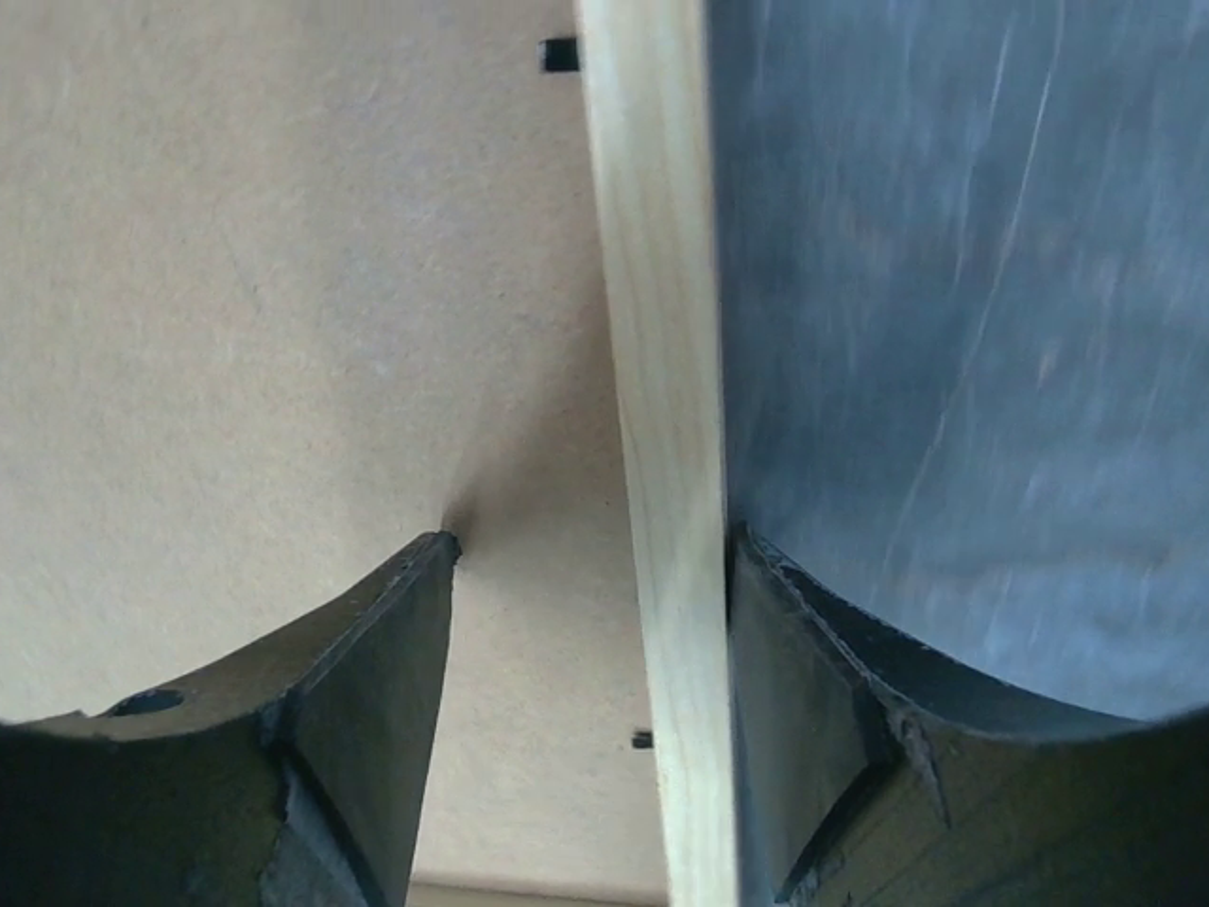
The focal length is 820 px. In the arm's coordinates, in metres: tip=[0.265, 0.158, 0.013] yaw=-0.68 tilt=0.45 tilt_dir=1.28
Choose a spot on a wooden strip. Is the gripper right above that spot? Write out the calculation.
Wooden strip: pixel (647, 95)
Spot straight below the gripper: (590, 534)
Offset right in the picture ≈ 0.010 m
Offset up in the picture ≈ 0.077 m
Picture right, in the arm's axes = (cos(yaw), sin(yaw)) = (cos(-0.68), sin(-0.68)) = (0.778, -0.629)
Picture up, in the arm's axes = (-sin(yaw), cos(yaw)) = (0.629, 0.778)
Move = offset right × picture right + offset up × picture up = 0.010 × (0.778, -0.629) + 0.077 × (0.629, 0.778) = (0.056, 0.054) m
Goal = tip + move = (0.265, 0.158) + (0.056, 0.054) = (0.321, 0.212) m
Length of the move = √(0.056² + 0.054²) = 0.078 m
Lined up (within 0.02 m)? 0.078 ≥ 0.02, so no
